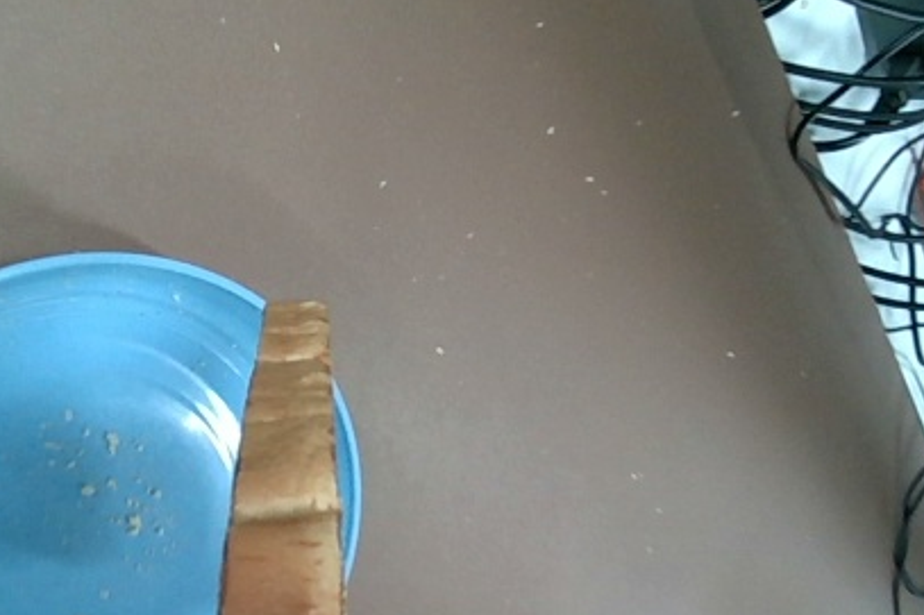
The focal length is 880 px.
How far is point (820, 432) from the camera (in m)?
0.61
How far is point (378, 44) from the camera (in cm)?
31.0
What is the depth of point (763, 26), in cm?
43.8
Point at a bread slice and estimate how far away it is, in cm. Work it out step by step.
Position in the image: (282, 597)
Endpoints: (225, 555), (341, 555)
Apparent size = 341 - 225 = 116 px
Physical size ≈ 1.7 cm
Depth = focal length · physical size / apparent size = 880 · 1.7 / 116 = 12.9 cm
